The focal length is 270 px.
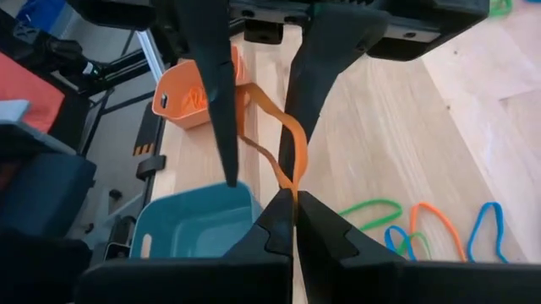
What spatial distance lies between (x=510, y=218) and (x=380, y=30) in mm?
235

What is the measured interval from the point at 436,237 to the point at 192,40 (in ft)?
0.867

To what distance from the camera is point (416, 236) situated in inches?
10.15

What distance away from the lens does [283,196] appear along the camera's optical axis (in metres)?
0.098

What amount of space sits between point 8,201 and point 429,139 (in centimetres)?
151.3

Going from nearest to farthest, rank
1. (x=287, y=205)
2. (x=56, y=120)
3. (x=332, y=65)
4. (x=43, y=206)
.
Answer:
(x=287, y=205)
(x=332, y=65)
(x=43, y=206)
(x=56, y=120)

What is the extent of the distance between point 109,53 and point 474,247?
3.079 metres

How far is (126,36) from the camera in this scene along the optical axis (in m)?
2.637

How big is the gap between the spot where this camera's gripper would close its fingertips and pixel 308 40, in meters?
0.064

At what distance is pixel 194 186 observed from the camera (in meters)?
0.398

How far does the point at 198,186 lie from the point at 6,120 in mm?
1035

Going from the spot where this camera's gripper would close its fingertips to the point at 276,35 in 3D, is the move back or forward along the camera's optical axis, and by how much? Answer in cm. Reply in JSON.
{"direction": "forward", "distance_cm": 3.3}

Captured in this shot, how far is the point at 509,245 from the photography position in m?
0.228

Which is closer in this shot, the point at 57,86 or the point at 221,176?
the point at 221,176

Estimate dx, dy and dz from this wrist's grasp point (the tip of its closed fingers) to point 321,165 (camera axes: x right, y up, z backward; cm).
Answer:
(5.1, 0.3, -22.5)

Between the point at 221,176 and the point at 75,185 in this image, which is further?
the point at 75,185

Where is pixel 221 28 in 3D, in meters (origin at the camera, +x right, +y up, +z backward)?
(-0.019, 0.047, -0.103)

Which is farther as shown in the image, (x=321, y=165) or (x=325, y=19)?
(x=321, y=165)

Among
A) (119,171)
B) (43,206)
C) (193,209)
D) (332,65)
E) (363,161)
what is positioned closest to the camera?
(332,65)

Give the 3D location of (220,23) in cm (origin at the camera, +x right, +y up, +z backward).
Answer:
(-1.9, 4.9, -10.2)

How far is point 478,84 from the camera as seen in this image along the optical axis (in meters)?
0.306

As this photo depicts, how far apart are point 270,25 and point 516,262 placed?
0.266 meters

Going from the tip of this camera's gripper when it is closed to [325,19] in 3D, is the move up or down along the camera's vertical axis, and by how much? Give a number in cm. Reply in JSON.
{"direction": "up", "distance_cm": 7.0}

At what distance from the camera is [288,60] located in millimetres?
451

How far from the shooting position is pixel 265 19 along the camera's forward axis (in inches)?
4.87

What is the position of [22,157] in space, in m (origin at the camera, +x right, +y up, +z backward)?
(-1.103, -0.017, -1.199)

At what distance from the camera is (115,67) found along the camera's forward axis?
2.131ft
